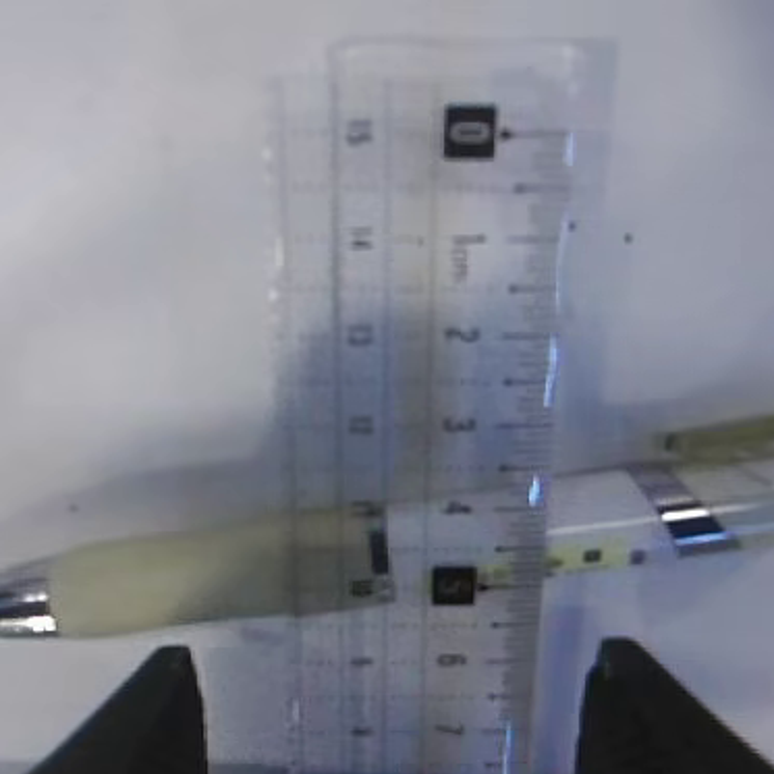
- The gripper must shift which way to line up with the yellow-green pen @ x=250, y=573, left or right?
= left
- How much should the hand move up or down, in its own frame, to line up with the yellow-green pen @ x=250, y=573, in m? Leave out the unit. Count down as positive.
= -0.012
